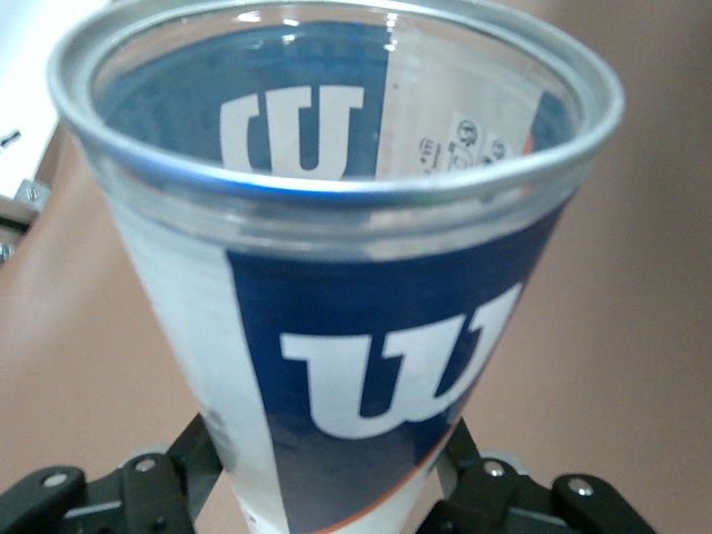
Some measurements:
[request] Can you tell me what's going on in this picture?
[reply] A clear, open-topped container with blue and white printing and a big white W fills most of the view. Black jointed gripper parts sit on either side of its lower half. Behind it is a plain tan surface, with a bright area and some metal hardware at the upper left.
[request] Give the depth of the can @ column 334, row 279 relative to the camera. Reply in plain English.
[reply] The camera is separated from the can @ column 334, row 279 by 5.9 centimeters.
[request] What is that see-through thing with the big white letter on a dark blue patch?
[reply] a clear tennis ball tube
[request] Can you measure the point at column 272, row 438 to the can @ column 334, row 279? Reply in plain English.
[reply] Between the point at column 272, row 438 and the can @ column 334, row 279, the distance is 4.4 centimeters.
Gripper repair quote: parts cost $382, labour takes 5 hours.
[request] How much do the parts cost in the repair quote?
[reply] The parts cost $382.
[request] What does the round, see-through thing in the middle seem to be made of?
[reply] Plastic
